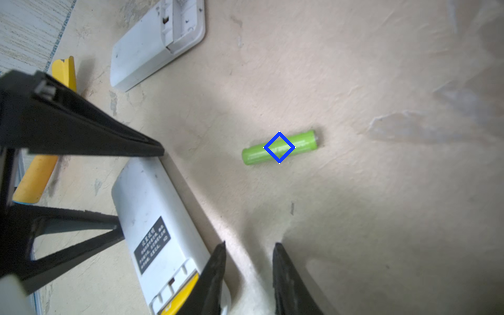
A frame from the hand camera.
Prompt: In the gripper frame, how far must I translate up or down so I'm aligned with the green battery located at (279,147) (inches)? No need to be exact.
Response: 2 in up

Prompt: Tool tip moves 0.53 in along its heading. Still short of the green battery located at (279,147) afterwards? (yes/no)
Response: yes

